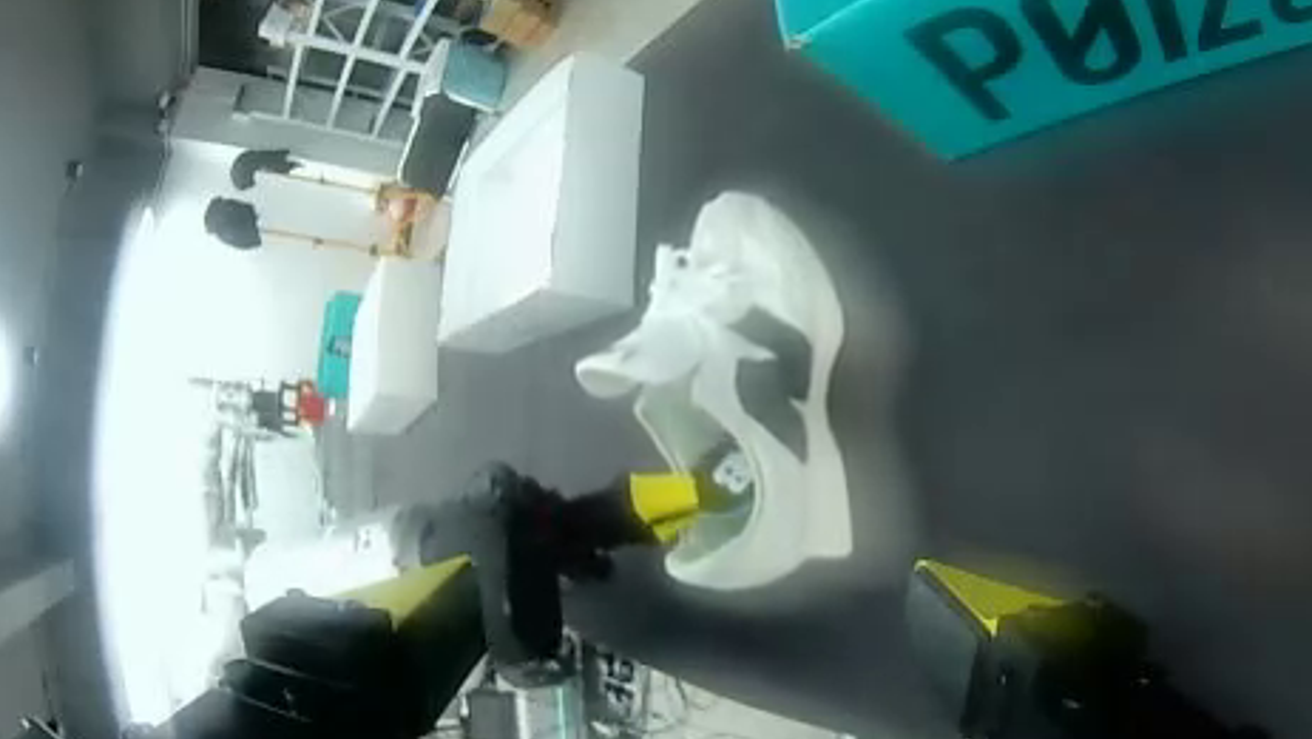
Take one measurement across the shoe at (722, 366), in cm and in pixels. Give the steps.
True size ≈ 23.7 cm
Endpoints: (667, 249), (811, 555)
Apparent size = sqrt((811 - 667)^2 + (555 - 249)^2) = 338 px
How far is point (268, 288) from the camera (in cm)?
363.9
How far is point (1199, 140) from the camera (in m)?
0.231
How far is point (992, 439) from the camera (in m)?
0.321
